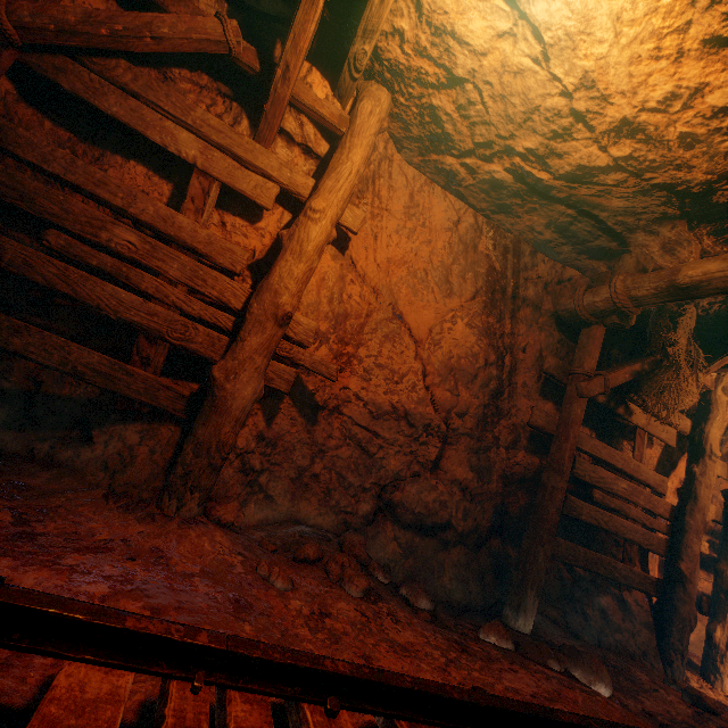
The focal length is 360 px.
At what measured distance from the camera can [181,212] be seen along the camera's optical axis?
3221 mm

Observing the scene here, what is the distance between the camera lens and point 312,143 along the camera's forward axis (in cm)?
375

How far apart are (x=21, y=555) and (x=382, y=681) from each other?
1836mm

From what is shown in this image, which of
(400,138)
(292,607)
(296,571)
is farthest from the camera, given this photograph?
(400,138)

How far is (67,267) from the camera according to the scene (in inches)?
111

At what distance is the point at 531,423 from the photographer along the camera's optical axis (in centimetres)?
436

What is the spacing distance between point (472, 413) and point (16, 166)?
5.10 meters

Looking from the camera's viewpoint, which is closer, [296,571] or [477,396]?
[296,571]

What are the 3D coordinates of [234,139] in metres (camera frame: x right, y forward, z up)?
(-1.19, 3.34, 2.06)

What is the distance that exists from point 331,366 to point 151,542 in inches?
76.5

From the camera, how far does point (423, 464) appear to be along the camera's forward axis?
4.34 metres

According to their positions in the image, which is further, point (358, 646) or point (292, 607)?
point (292, 607)

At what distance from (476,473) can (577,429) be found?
1311mm

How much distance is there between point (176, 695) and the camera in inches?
42.5

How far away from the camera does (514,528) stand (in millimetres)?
4891

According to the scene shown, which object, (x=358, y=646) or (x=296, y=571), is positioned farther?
(x=296, y=571)

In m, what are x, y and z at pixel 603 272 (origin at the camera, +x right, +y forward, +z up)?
(3.20, 4.87, 1.22)

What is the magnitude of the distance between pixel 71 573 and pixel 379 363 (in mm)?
3065

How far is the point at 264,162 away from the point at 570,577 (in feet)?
20.8

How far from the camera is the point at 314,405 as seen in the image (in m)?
3.91

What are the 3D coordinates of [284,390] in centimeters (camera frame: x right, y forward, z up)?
(-73, 335, -25)

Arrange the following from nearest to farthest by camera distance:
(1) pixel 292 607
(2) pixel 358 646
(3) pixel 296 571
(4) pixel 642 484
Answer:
(2) pixel 358 646 < (1) pixel 292 607 < (3) pixel 296 571 < (4) pixel 642 484

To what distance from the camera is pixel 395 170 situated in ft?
14.7
